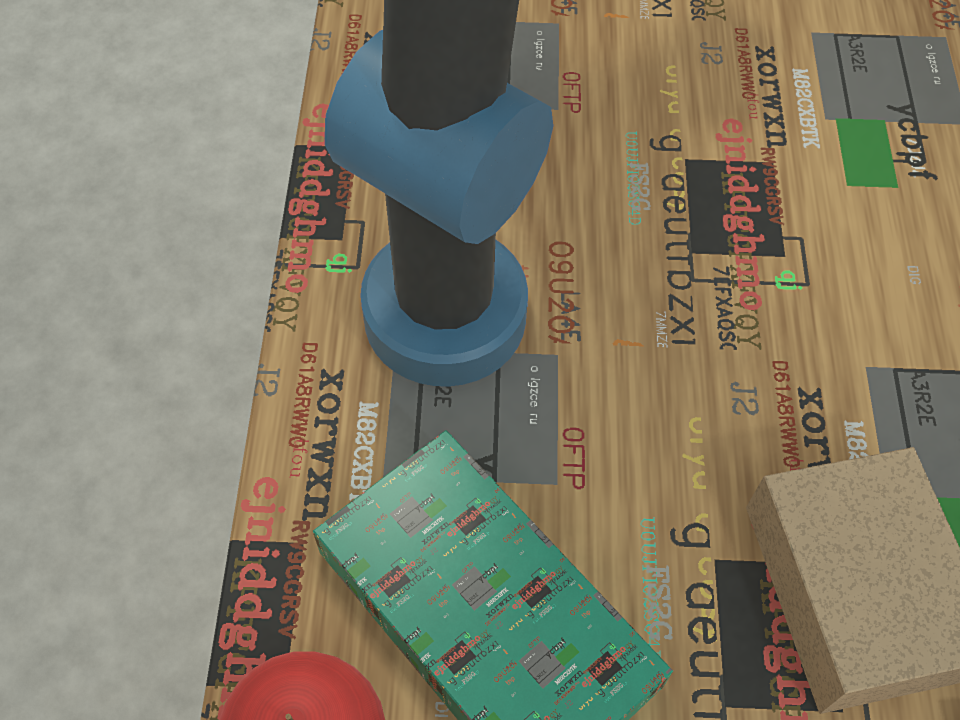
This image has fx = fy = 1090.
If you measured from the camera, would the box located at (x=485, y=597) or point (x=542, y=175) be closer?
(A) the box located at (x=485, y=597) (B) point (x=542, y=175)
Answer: A
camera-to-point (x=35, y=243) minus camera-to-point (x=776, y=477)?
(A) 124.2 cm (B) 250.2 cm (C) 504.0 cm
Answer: A
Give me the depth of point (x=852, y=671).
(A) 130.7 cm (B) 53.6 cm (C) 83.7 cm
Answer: B
